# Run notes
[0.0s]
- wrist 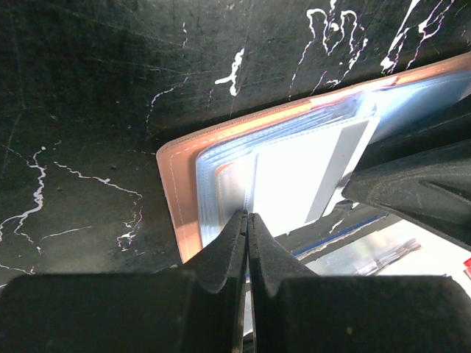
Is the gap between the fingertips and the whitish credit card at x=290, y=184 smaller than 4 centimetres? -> Yep.
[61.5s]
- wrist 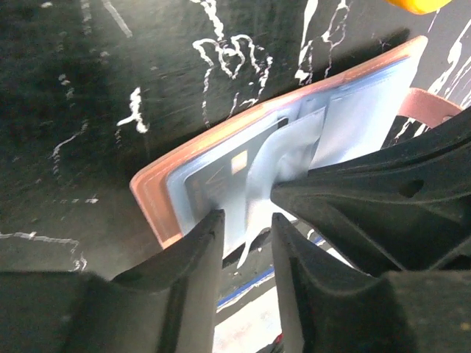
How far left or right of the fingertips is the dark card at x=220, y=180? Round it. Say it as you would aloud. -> One centimetre left.
